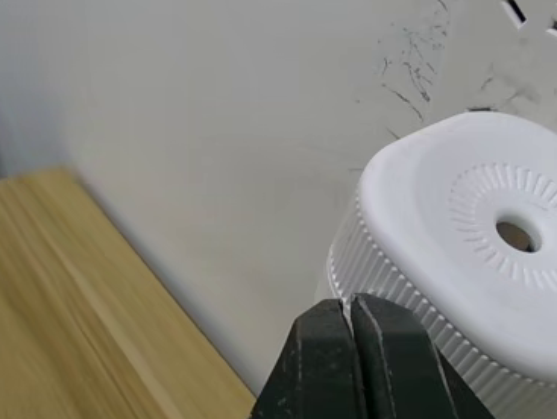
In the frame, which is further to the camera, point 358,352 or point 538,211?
point 538,211

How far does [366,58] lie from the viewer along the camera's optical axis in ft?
0.762

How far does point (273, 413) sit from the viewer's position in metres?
0.067

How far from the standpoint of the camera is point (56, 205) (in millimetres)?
575

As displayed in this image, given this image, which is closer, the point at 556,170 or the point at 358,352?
the point at 358,352

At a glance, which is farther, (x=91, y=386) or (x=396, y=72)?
(x=91, y=386)

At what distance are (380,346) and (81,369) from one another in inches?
15.17

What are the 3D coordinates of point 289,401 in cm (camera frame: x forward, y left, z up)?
(6.7, -0.1, -2.2)

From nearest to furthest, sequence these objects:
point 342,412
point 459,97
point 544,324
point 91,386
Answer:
point 342,412 → point 544,324 → point 459,97 → point 91,386

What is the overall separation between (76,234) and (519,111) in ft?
1.538

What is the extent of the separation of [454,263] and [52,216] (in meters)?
0.522

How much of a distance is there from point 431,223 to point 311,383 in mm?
42

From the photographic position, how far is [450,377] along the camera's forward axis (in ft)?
0.231

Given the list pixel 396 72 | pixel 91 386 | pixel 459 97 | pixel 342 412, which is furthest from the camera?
pixel 91 386

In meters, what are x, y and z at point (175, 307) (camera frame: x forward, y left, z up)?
(0.474, 0.082, -0.079)

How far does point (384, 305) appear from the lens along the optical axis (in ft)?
0.272

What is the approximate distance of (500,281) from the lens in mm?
95

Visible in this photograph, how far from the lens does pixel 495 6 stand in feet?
0.456

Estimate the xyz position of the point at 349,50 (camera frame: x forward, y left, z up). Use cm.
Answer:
(24.0, -2.8, 6.2)

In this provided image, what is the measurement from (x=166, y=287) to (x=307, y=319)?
463 mm

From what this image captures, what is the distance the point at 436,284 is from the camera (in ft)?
0.287

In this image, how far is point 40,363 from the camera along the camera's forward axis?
41.4cm
